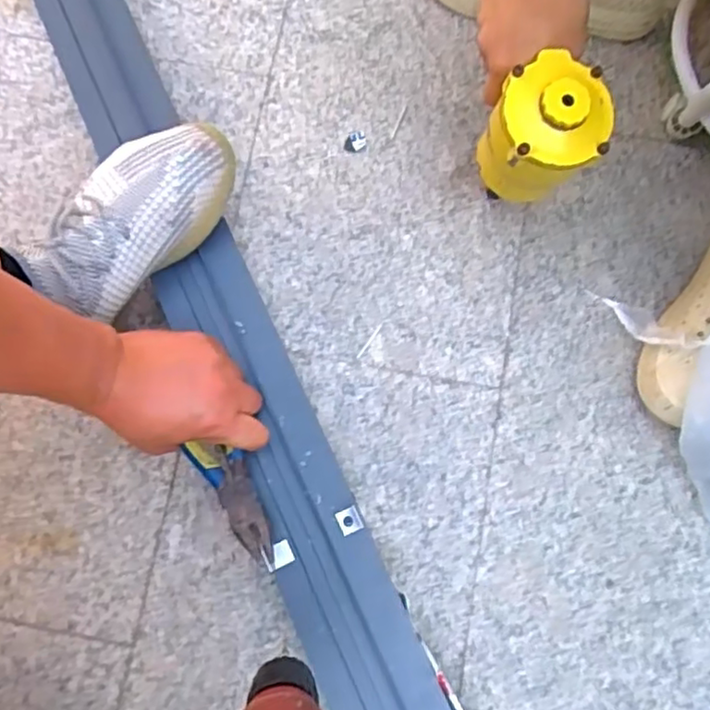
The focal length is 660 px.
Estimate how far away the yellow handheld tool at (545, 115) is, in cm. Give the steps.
Opposite edges: (544, 48), (544, 196)
True span across the line of sight: about 12.2 cm
Span in the image = 196 - 48 = 148 px
Depth = focal length * true span / span in the image = 660 * 12.2 / 148 = 54.4 cm
